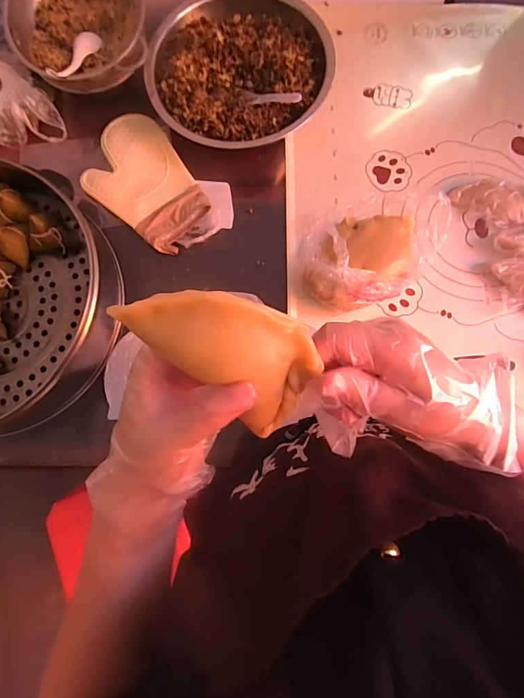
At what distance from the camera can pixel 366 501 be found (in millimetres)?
238

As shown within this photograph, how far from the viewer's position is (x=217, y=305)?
0.196m

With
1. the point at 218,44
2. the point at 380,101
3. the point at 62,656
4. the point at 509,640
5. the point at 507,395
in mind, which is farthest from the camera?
the point at 380,101

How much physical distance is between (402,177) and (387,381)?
0.653m

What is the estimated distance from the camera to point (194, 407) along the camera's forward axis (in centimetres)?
21.4

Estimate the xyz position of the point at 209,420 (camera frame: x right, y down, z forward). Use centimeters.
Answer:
(-2.8, 3.8, 21.3)

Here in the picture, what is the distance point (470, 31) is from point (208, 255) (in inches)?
28.28

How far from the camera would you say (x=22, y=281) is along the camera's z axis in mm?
724

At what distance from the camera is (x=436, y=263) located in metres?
0.700

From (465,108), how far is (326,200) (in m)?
0.351

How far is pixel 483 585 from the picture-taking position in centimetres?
20.3

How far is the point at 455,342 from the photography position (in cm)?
69.0

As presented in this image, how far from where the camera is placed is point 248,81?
0.712 meters

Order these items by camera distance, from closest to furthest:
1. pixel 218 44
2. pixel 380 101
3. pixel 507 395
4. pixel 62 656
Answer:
pixel 507 395
pixel 62 656
pixel 218 44
pixel 380 101

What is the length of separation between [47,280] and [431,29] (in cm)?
92.4

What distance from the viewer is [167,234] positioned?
2.358 ft

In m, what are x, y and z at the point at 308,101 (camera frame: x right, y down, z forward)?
(0.085, -0.447, 0.684)

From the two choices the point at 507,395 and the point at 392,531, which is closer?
the point at 392,531

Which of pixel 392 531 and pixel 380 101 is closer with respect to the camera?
pixel 392 531

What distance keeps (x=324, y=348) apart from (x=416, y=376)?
0.053 meters

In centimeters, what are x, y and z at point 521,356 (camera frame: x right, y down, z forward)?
(45.2, 1.2, 66.9)

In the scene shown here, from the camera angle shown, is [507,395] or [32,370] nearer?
[507,395]

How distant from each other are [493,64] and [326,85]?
0.380m
